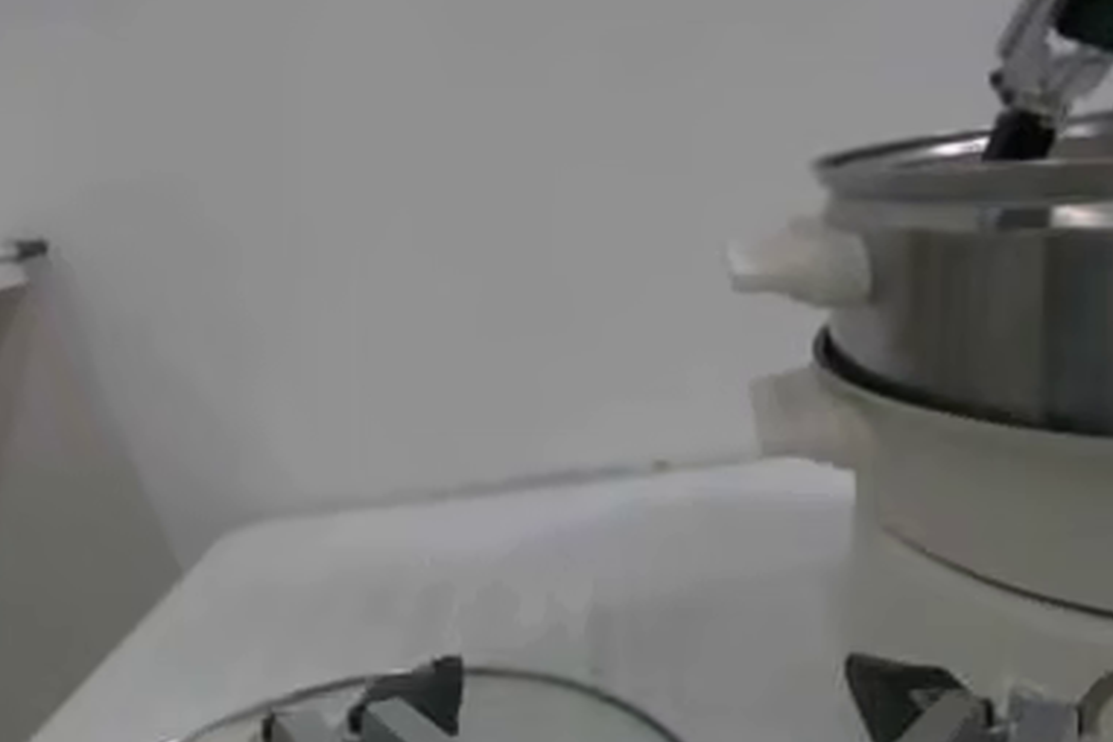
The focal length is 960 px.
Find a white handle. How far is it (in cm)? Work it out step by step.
Pixel: (810, 264)
Endpoints: (728, 261), (869, 261)
Size in pixels = 869 - 728 = 141 px
True size ≈ 4.8 cm
Distance from the camera = focal length · true size / size in pixels = 960 · 4.8 / 141 = 32.7 cm
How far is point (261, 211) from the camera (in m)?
0.647
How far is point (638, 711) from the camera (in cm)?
40.6
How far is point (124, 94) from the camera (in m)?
0.624
